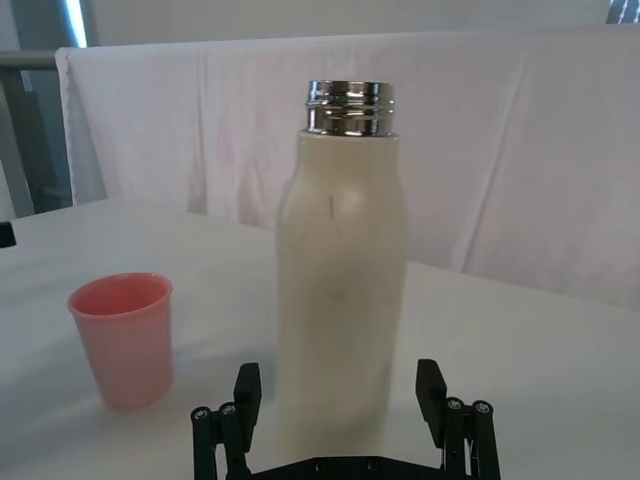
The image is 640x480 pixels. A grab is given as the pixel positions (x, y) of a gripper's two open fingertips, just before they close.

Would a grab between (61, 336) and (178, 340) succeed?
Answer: Yes

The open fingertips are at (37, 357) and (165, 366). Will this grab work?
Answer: No

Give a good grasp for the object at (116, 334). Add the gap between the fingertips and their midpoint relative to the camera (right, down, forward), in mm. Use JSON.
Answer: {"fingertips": [[57, 343], [190, 314]], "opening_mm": 90, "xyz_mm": [-144, 60, 289]}

